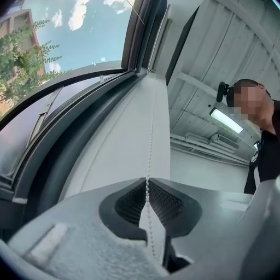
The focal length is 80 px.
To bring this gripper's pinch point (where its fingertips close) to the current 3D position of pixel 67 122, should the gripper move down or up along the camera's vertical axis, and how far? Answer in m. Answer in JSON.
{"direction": "up", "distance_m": 0.088}

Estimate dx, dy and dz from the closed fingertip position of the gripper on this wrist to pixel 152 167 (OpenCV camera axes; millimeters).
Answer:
(18, 17, 85)

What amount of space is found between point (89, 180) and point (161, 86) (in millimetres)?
720

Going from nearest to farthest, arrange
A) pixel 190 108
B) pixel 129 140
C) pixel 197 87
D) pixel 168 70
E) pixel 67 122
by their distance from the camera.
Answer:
pixel 67 122 < pixel 129 140 < pixel 168 70 < pixel 197 87 < pixel 190 108

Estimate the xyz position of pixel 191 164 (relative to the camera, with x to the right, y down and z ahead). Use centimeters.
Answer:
(139.7, 68.7, 196.4)

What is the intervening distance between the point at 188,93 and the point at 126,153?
168.3 centimetres

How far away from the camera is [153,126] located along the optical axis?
0.924ft

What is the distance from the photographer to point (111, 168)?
0.178 meters

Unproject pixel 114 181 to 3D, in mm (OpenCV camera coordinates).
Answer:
(-55, 88, 163)

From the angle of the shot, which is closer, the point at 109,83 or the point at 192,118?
the point at 109,83

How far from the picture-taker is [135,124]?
271 millimetres

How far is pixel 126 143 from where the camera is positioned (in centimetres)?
22.4

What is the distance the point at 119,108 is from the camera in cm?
30.9

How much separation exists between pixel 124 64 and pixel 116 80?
0.267 m

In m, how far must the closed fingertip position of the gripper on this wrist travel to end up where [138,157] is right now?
0.097

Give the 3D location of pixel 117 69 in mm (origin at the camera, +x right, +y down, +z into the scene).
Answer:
(-139, -414, 391)

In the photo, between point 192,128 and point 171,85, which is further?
point 192,128

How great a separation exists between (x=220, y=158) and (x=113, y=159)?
3.303m

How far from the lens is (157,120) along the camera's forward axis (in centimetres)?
30.6

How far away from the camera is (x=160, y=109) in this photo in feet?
1.170

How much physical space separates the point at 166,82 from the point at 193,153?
188.6 centimetres

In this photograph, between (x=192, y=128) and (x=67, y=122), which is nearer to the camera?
(x=67, y=122)

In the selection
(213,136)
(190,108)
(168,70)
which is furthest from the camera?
(213,136)

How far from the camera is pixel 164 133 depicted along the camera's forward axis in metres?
0.272

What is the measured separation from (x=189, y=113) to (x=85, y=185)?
6.426 ft

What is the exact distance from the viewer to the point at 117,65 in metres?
0.419

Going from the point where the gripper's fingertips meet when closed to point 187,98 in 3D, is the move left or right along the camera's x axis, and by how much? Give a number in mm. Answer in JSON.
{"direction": "right", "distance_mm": 893}
